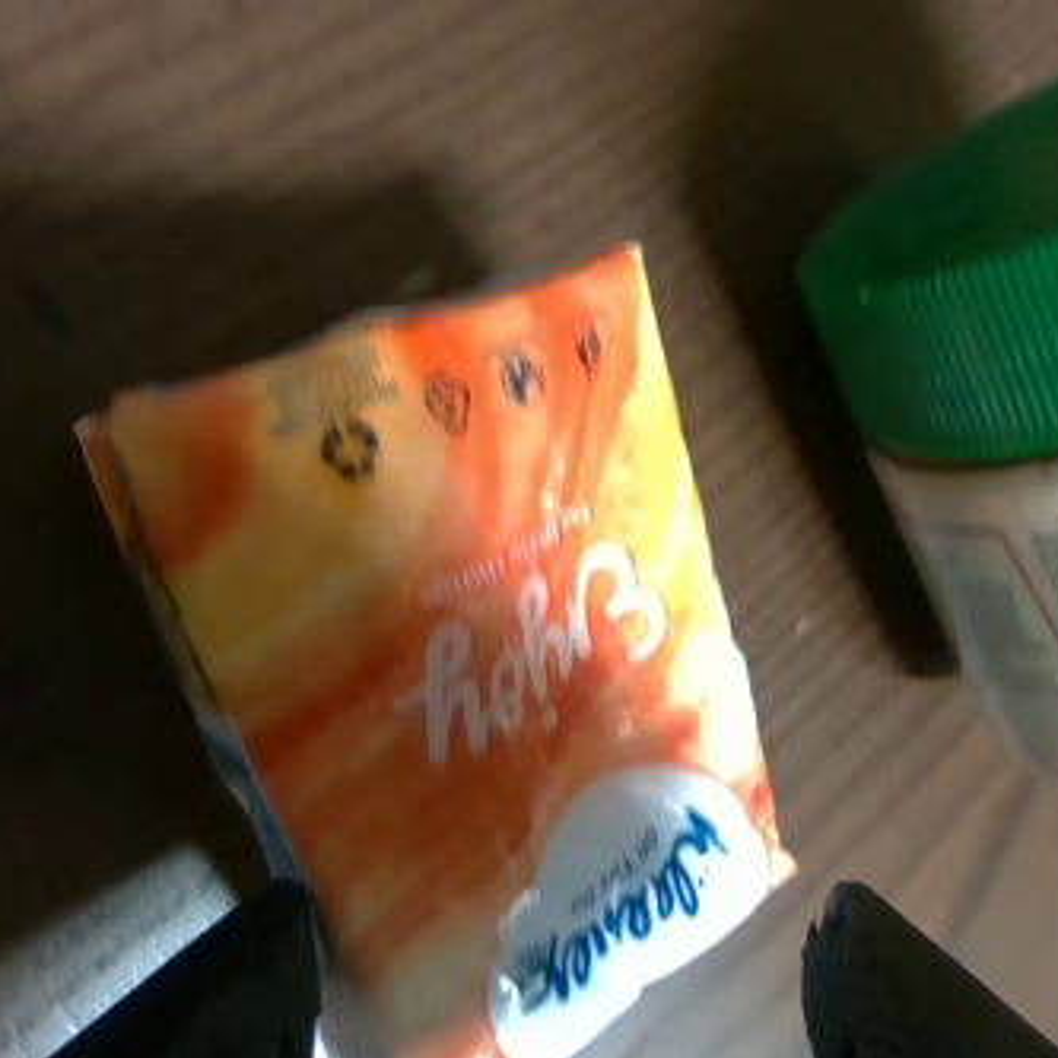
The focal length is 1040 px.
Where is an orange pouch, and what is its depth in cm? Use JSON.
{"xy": [401, 497], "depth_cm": 8.7}
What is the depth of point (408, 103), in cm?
11.5
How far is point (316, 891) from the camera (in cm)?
8.7
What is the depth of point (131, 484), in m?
0.080
